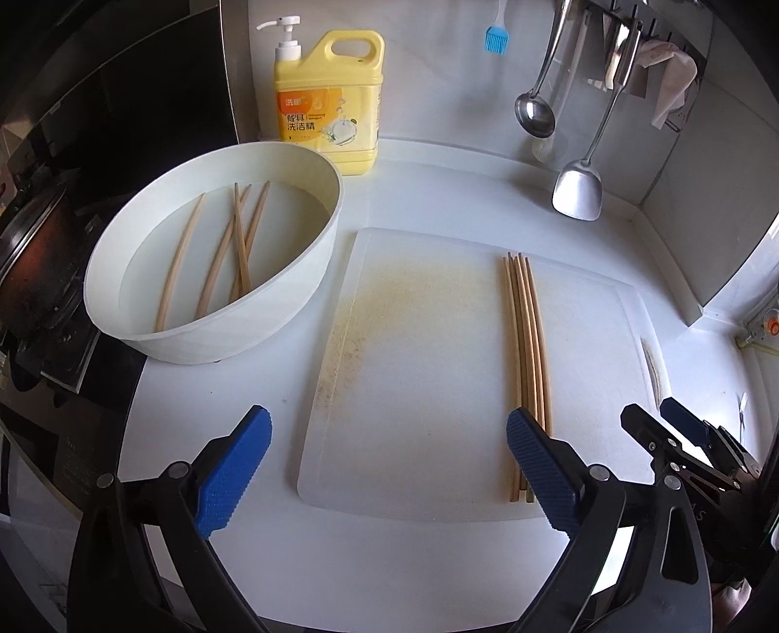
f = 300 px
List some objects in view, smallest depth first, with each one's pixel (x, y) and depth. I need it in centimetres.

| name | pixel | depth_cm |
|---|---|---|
| blue silicone brush | [226, 466] | 7.1 |
| wooden chopstick | [517, 476] | 18.8 |
| white cutting board | [414, 398] | 22.0 |
| wooden chopstick | [201, 309] | 23.0 |
| wooden chopstick | [185, 239] | 27.6 |
| yellow detergent bottle | [328, 102] | 29.1 |
| metal ladle | [534, 115] | 29.2 |
| white plastic basin | [308, 174] | 31.1 |
| metal ladle | [577, 194] | 36.5 |

